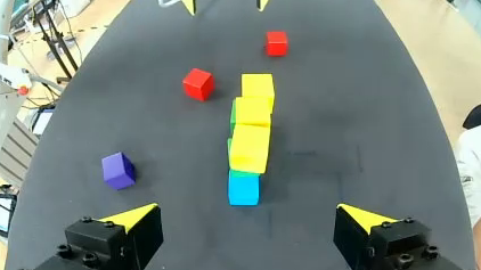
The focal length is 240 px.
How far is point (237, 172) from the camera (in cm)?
24.0
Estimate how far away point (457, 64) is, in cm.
171.8
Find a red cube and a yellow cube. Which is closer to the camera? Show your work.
Red cube: pixel (200, 81), depth: about 31.6 cm
Yellow cube: pixel (251, 140), depth: about 19.7 cm
Comparison: 19.7 < 31.6
Answer: yellow cube
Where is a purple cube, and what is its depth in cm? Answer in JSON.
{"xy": [119, 172], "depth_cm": 23.3}
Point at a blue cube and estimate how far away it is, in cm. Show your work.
Position in the image: (243, 182)
Edges: (228, 187), (259, 187)
Apparent size = 259 - 228 = 31 px
Physical size: about 3.1 cm
Depth = focal length * physical size / apparent size = 240 * 3.1 / 31 = 24.0 cm
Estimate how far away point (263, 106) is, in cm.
21.6
